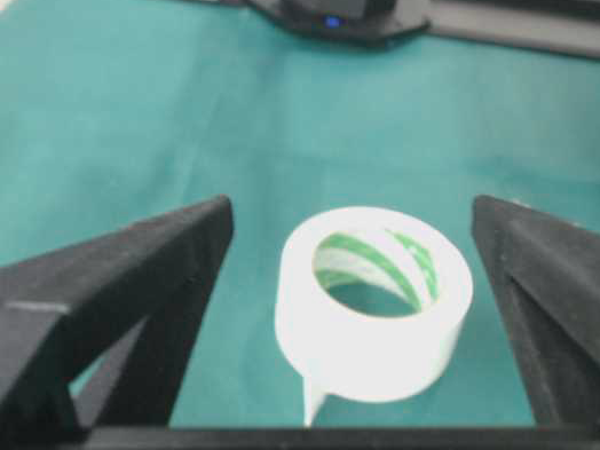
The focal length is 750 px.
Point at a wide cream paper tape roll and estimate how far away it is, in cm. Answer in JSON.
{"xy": [352, 355], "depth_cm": 36.2}
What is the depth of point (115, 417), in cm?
11.2
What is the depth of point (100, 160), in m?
0.549
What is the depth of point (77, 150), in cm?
55.5
